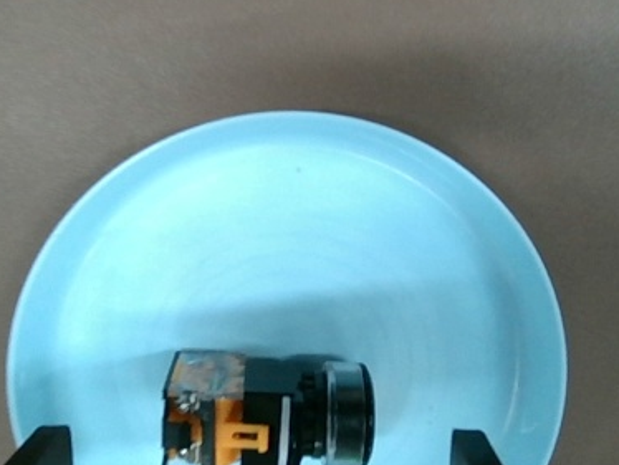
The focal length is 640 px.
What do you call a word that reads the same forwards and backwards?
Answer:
A palindrome
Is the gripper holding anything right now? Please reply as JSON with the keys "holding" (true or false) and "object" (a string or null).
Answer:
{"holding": false, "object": null}
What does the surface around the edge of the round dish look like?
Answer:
It's a plain, brownish-grey surface.
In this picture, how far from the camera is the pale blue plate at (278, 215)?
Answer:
0.216 m
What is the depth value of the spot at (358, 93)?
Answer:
0.215 m
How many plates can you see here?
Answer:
Just one
